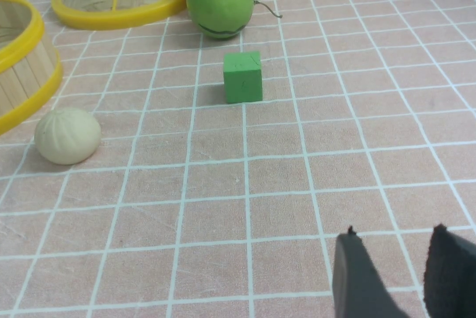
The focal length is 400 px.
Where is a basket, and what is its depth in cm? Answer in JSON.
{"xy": [85, 14], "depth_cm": 52.6}
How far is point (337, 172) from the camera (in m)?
0.303
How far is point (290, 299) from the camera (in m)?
0.234
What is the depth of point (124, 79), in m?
0.431
